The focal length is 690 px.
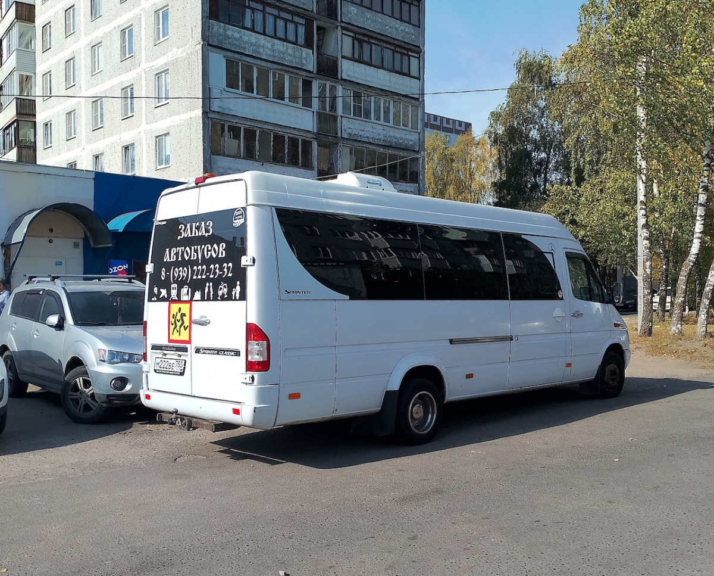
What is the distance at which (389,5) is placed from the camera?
3422cm

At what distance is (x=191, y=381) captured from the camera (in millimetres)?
7039

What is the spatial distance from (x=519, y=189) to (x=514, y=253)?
34442mm

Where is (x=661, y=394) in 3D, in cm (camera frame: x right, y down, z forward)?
(499, 174, 1139)

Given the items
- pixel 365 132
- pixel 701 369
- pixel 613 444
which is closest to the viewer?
pixel 613 444

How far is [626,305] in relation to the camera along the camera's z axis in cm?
4528

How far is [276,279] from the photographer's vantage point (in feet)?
21.4

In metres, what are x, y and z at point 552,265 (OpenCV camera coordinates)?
(2.75, -0.31, 9.79)

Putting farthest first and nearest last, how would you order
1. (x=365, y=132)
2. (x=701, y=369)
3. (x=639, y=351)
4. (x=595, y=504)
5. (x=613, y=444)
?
(x=365, y=132)
(x=639, y=351)
(x=701, y=369)
(x=613, y=444)
(x=595, y=504)

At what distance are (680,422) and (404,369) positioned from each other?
155 inches

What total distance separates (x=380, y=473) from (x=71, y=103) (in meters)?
34.0

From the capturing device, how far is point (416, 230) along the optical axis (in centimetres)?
797

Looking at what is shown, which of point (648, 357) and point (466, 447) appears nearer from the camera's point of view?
point (466, 447)

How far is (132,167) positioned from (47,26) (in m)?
12.7

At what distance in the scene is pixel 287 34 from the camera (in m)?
30.0

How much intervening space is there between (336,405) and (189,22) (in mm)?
24561

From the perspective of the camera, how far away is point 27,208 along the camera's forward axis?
18.9 meters

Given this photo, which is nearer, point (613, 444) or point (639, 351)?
point (613, 444)

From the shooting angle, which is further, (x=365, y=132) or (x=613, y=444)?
(x=365, y=132)

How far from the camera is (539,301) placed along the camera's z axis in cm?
946

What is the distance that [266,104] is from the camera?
2916 cm

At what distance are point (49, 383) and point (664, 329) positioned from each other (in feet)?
65.4

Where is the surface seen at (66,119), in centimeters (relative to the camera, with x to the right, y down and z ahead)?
(-1491, -864, 3562)
